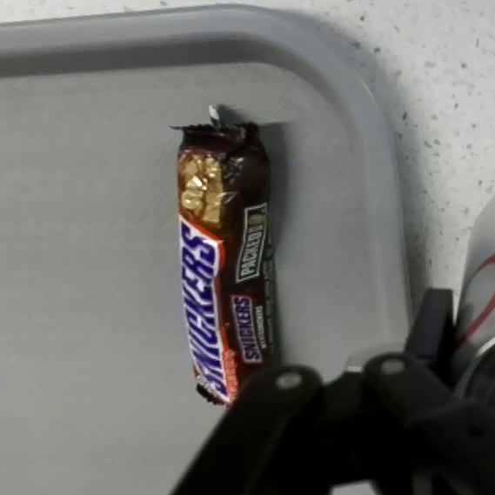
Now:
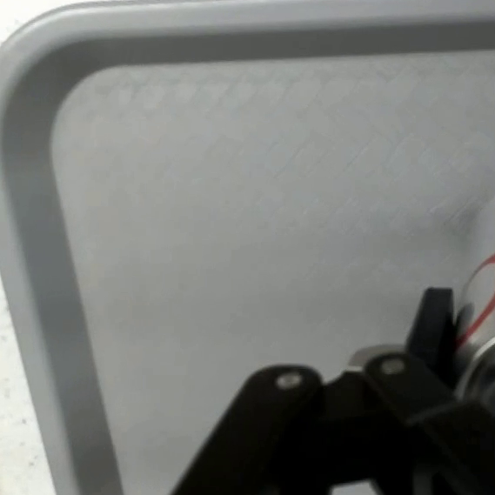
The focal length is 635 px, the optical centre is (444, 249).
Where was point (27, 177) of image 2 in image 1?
out of view
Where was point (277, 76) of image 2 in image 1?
out of view
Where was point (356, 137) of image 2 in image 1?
out of view
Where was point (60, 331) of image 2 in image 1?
out of view
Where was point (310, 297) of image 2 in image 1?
out of view
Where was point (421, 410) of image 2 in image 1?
on the gripper
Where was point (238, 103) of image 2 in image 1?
out of view
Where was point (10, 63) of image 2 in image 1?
out of view
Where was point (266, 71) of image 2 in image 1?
out of view
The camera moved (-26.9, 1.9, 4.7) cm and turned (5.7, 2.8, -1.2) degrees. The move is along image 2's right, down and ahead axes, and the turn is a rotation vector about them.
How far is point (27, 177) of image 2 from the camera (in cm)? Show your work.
In image 1: out of view, so can't triangulate
Depth by eye ≈ 23.8 cm
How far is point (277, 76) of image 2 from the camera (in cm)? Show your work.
In image 1: out of view, so can't triangulate
Depth by eye ≈ 22.6 cm
